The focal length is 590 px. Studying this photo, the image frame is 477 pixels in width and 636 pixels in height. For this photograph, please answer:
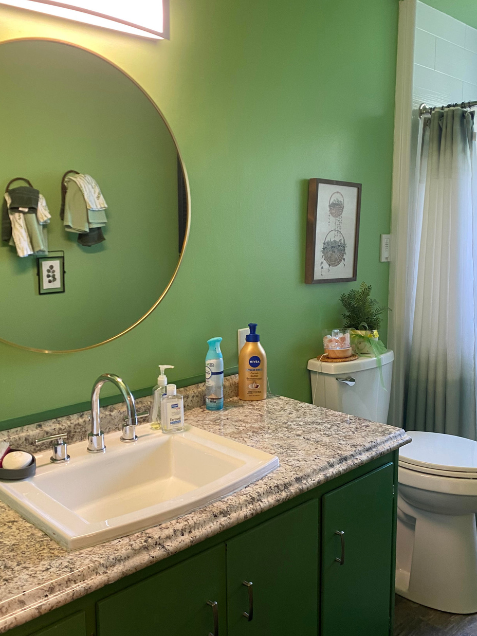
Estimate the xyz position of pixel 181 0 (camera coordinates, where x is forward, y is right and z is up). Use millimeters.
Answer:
(1756, -169, 935)

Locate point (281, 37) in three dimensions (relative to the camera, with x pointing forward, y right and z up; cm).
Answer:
(208, 15, 98)

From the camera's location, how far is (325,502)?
147cm

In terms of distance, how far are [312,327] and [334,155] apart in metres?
0.68

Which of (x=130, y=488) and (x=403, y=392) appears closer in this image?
(x=130, y=488)

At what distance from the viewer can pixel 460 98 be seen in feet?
9.77

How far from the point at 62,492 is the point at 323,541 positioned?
0.65 meters

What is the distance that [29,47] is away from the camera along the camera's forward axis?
4.69 feet

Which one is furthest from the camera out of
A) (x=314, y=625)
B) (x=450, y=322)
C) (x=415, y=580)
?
(x=450, y=322)

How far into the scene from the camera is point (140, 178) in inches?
66.0

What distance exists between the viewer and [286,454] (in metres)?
1.48

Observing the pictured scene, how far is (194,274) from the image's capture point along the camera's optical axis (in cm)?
188

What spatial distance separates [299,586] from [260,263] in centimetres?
107

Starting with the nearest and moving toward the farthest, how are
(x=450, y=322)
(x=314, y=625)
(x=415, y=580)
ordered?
(x=314, y=625)
(x=415, y=580)
(x=450, y=322)

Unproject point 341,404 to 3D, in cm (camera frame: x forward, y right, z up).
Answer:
(224, 39, -33)

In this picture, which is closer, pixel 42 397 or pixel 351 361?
pixel 42 397

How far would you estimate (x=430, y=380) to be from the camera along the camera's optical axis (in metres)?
2.71

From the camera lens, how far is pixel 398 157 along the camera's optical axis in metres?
2.65

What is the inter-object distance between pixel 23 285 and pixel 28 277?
0.9 inches

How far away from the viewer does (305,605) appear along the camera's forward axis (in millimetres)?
1455

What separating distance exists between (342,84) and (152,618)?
2018mm

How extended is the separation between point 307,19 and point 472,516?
190 cm
